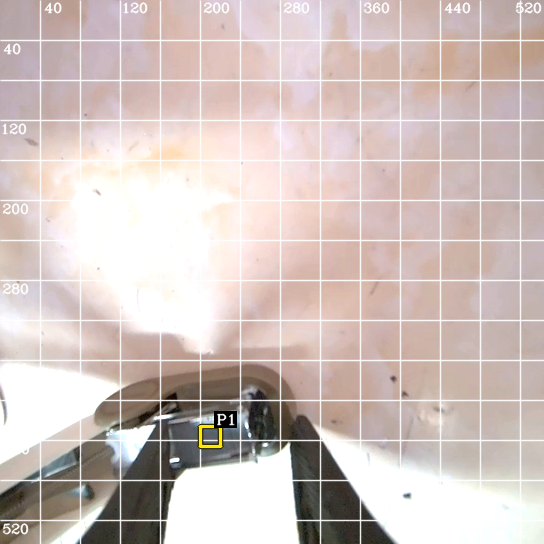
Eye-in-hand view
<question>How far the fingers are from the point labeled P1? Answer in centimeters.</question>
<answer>0.6</answer>
